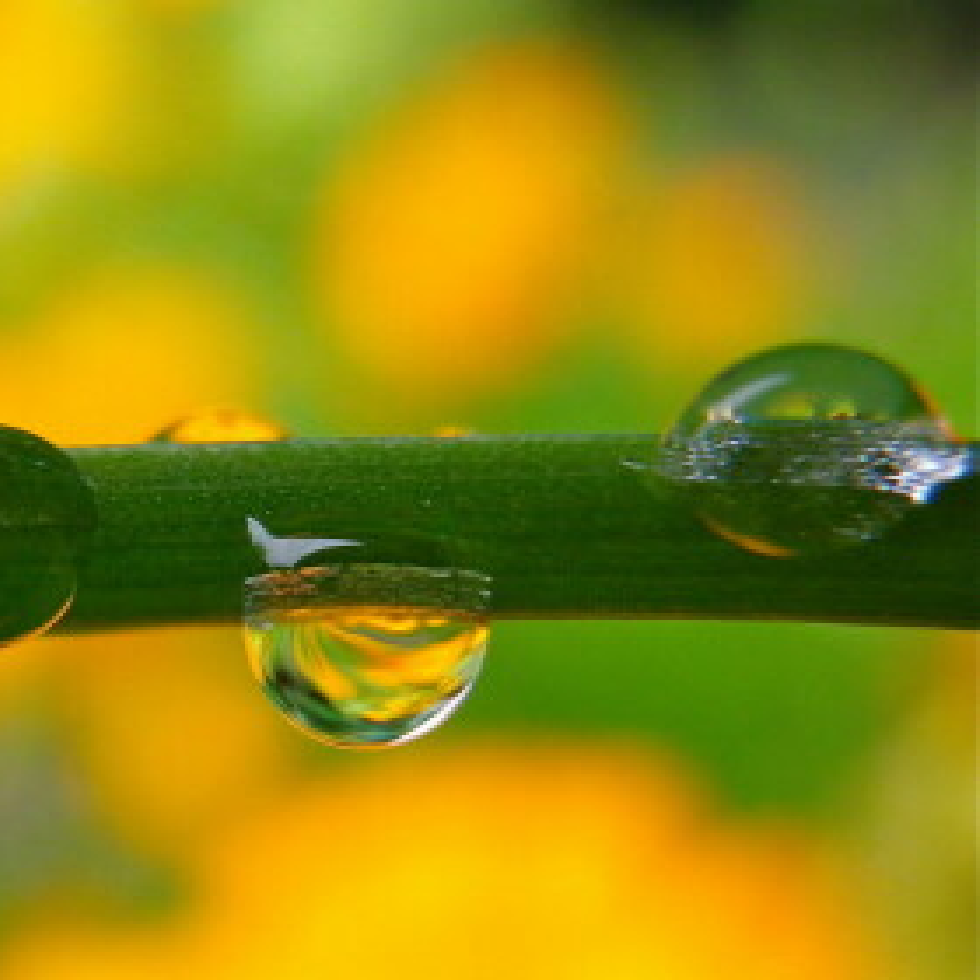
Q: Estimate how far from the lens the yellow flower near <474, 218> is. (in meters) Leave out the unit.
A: 0.228
